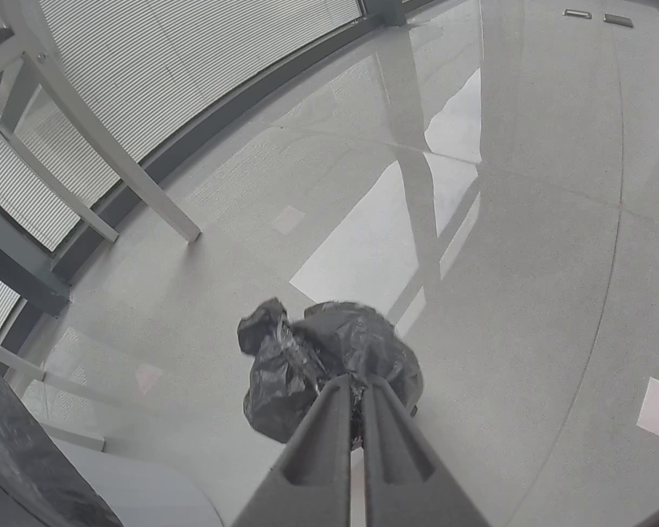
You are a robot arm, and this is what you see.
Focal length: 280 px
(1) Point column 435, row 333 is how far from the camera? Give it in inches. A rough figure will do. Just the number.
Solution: 10
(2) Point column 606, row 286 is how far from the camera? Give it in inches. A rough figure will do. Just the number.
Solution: 8
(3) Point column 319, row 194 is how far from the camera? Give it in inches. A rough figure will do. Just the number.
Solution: 17
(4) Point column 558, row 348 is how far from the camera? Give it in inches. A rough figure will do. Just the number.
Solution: 8
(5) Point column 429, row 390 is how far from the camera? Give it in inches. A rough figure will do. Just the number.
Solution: 9
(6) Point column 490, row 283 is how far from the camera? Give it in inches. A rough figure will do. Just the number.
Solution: 10
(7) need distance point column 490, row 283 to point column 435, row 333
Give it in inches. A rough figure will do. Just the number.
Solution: 3
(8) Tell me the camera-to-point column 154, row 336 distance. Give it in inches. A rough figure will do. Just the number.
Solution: 15
